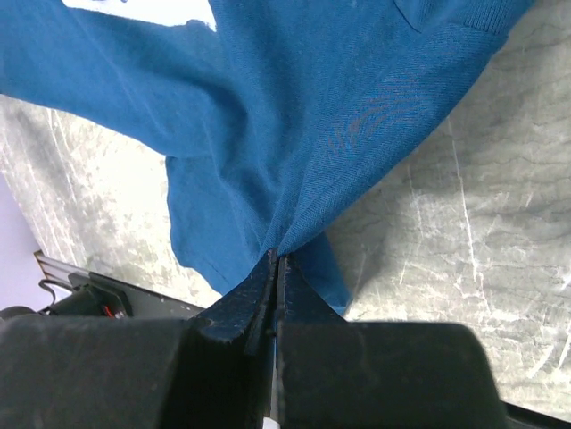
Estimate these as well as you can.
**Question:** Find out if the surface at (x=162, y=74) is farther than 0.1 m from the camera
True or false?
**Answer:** True

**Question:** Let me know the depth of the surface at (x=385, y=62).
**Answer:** 15.0 cm from the camera.

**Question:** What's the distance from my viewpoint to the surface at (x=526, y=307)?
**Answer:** I'd say 16.4 cm.

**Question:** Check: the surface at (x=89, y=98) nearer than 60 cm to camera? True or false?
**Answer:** True

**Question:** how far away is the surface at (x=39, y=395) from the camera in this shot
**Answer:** 3.0 cm or so.

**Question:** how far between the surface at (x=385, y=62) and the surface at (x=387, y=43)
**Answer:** That's roughly 0.7 cm.

